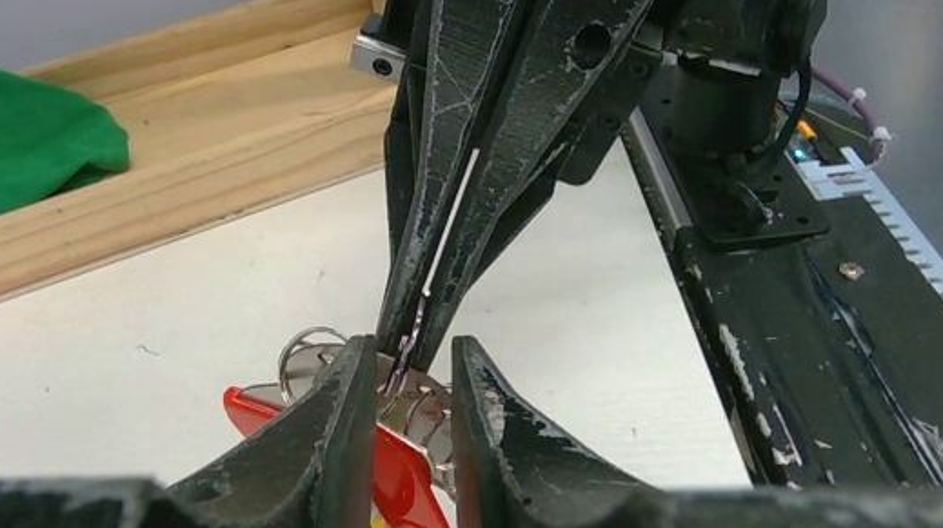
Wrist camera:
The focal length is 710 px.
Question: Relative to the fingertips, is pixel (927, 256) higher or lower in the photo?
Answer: higher

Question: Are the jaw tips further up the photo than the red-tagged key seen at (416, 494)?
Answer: yes

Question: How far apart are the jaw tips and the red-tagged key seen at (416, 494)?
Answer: 3.9 centimetres

